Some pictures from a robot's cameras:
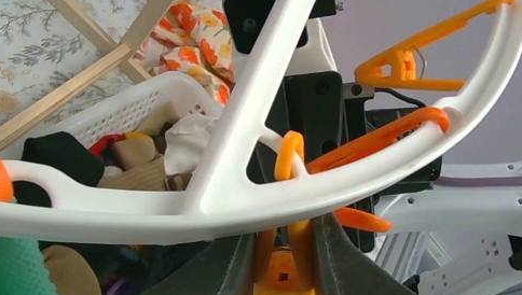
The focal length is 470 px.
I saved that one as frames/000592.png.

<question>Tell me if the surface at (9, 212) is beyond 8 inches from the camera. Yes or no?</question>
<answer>No.</answer>
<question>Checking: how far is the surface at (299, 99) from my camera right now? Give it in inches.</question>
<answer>9.6</answer>
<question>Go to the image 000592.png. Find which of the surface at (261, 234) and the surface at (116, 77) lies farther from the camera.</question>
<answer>surface at (116, 77)</answer>
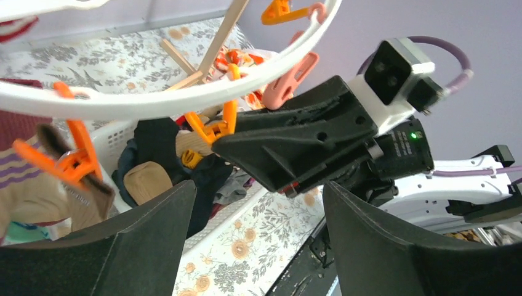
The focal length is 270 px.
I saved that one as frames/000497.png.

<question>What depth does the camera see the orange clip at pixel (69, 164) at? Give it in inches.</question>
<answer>5.5</answer>
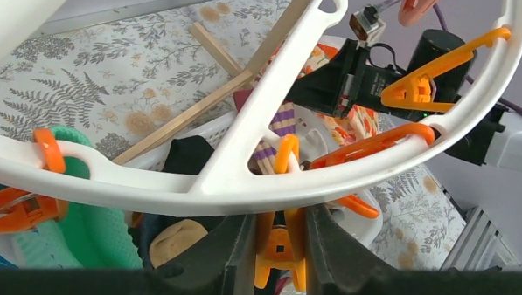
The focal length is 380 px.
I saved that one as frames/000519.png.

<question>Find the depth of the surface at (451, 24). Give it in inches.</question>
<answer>28.9</answer>
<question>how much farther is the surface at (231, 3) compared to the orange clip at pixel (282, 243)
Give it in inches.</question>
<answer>25.9</answer>
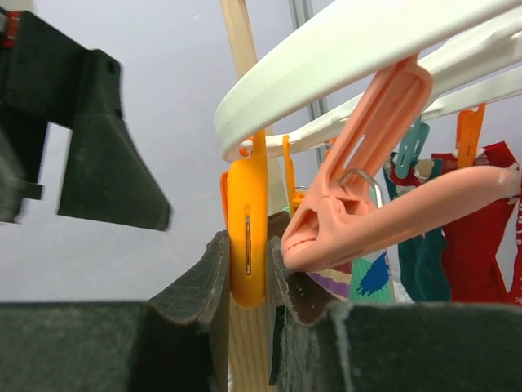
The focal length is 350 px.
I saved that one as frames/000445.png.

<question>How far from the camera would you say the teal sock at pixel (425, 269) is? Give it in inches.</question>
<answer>13.3</answer>
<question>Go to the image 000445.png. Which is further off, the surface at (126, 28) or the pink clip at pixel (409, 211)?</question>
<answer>surface at (126, 28)</answer>
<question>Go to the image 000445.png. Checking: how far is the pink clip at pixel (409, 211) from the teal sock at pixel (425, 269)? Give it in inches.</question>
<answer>12.1</answer>
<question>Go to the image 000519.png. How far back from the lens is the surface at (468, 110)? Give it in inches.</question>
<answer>5.7</answer>
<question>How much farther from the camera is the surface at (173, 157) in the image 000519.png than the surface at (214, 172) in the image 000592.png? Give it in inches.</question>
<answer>13.5</answer>
